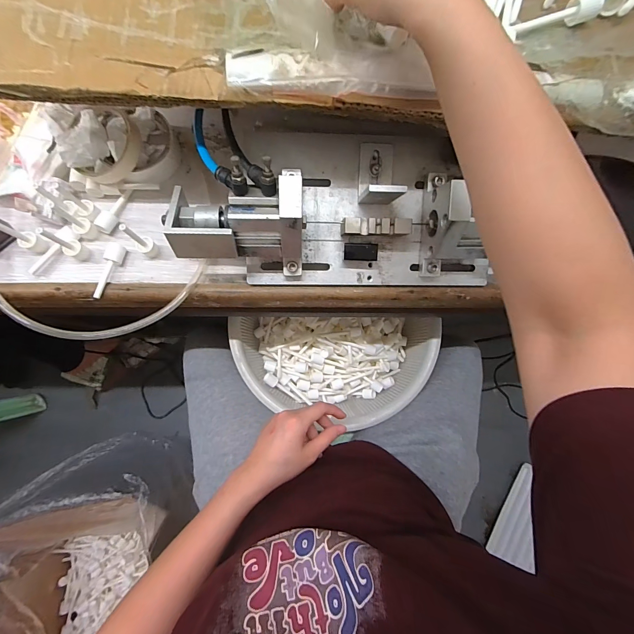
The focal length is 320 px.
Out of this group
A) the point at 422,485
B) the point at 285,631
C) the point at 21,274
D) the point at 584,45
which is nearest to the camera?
the point at 285,631

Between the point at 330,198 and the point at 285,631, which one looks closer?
the point at 285,631

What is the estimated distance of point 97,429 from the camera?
1010mm

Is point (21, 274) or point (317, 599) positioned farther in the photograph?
point (21, 274)

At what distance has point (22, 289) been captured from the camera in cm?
35.5

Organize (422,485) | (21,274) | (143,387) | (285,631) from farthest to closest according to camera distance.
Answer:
(143,387)
(422,485)
(21,274)
(285,631)

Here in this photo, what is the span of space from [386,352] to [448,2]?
1.590 ft

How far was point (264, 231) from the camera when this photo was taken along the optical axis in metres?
0.300

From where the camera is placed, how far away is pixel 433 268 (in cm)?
35.1

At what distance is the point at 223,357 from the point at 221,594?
370mm

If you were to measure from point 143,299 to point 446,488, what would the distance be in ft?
1.542

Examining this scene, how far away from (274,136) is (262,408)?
0.381m

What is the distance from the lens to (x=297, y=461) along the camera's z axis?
0.356 meters

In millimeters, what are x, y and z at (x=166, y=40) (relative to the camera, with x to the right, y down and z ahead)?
(-122, -225, 257)

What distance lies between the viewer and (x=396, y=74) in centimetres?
24.3

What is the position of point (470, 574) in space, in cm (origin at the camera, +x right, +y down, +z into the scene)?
(10.1, 16.9, 20.7)

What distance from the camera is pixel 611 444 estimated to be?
17.3 centimetres

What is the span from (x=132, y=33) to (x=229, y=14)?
3.19 inches

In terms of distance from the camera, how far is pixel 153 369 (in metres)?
1.046

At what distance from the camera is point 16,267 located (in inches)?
14.33

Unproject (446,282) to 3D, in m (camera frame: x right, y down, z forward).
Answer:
(0.151, -0.040, 0.369)

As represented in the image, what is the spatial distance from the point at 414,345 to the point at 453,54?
47.5cm
